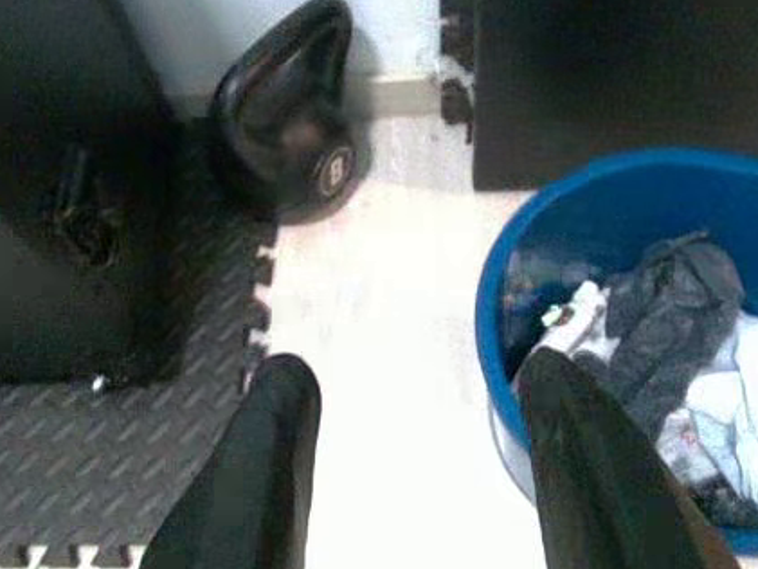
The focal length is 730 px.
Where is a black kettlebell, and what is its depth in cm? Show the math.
Location: (279, 132)
Edge pixels: (279, 21), (285, 216)
Size in pixels = √((285 - 279)² + (216 - 21)²) = 195 px
Physical size ≈ 23.2 cm
Distance from the camera = focal length · physical size / size in pixels = 730 · 23.2 / 195 = 86.9 cm
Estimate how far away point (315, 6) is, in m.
0.803
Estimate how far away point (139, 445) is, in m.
0.766
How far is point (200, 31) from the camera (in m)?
0.894
